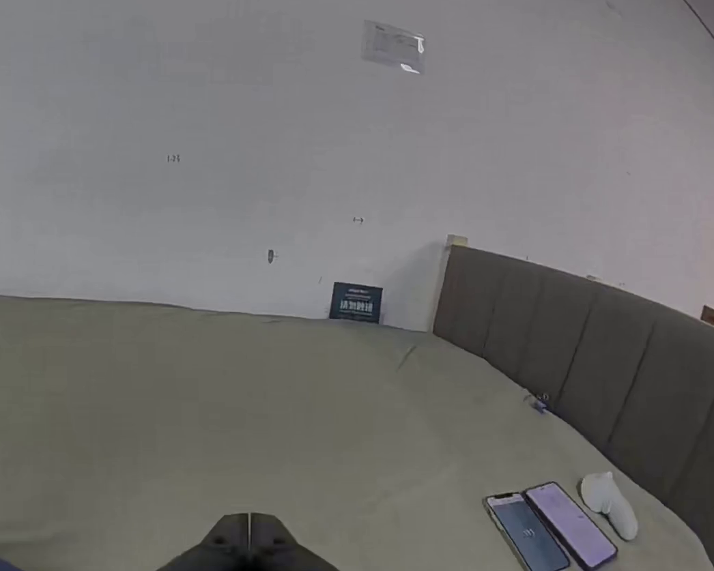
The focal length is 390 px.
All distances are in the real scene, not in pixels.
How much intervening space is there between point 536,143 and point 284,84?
96.7cm

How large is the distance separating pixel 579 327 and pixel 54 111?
1520mm

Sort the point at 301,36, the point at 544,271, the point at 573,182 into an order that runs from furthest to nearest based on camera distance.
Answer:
the point at 573,182 > the point at 301,36 > the point at 544,271

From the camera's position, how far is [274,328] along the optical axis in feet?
3.379

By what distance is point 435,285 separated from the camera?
1383mm

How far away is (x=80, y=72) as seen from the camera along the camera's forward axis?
0.904 metres

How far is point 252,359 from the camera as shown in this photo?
30.51 inches

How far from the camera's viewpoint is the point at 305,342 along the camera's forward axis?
962 mm

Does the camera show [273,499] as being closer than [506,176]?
Yes

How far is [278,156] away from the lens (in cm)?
115.3

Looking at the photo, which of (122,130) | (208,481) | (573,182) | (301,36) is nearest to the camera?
(208,481)

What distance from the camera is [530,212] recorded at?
1.453 metres

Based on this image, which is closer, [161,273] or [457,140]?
[161,273]

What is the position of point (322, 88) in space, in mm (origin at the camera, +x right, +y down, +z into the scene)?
(-77, -629, 1152)

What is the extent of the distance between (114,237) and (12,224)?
1.249 feet

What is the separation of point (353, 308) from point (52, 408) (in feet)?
3.283

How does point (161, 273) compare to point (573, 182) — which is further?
point (573, 182)

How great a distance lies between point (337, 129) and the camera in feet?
3.906

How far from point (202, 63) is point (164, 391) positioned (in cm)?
100.3

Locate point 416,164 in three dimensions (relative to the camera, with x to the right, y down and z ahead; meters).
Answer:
(0.212, -0.405, 1.286)

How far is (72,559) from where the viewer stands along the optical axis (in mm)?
211

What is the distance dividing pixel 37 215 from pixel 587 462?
1.544 meters

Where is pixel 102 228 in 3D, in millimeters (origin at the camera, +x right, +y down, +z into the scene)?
(-765, -206, 1014)
